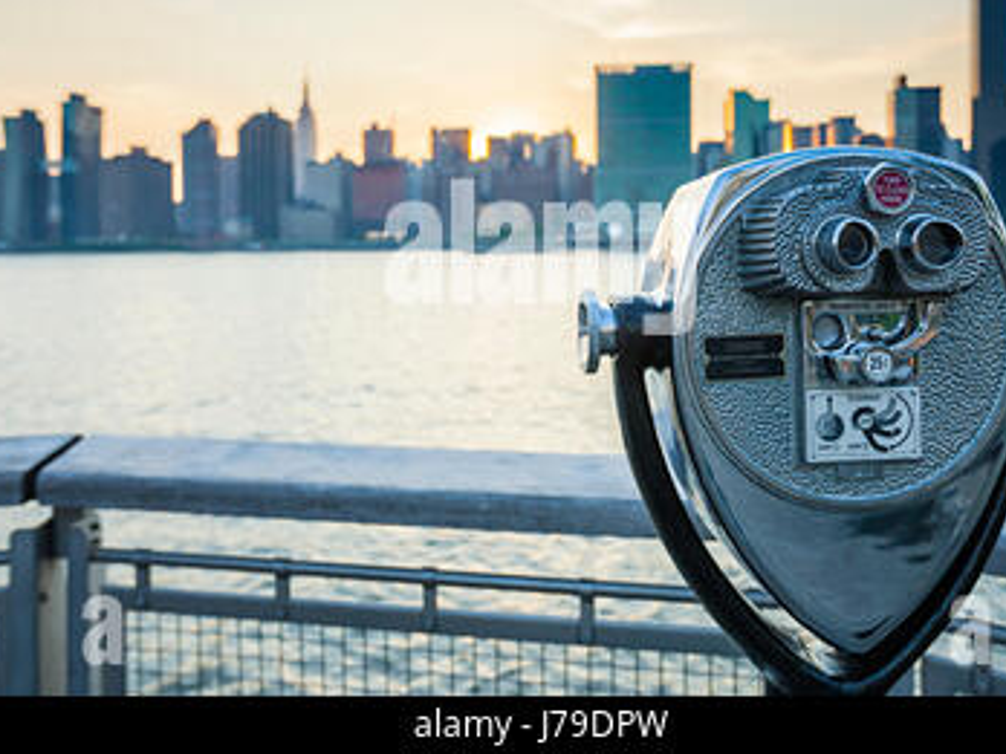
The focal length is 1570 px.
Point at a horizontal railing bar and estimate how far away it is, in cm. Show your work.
Pixel: (406, 573)
Edges: (93, 556), (770, 602)
Span in pixels = sqrt((770 - 93)^2 + (602 - 556)^2) = 679 px
True span ≈ 116.7 cm
Distance from the camera = focal length * true span / span in pixels = 1570 * 116.7 / 679 = 269.8 cm
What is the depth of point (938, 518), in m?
2.255
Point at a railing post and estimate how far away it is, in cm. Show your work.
Pixel: (88, 611)
Edges: (73, 509), (99, 694)
Span in pixels = sqrt((99 - 73)^2 + (694 - 509)^2) = 187 px
True span ≈ 33.5 cm
Distance from the camera = focal length * true span / span in pixels = 1570 * 33.5 / 187 = 281.3 cm
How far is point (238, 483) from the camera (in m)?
2.689
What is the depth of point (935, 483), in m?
2.242
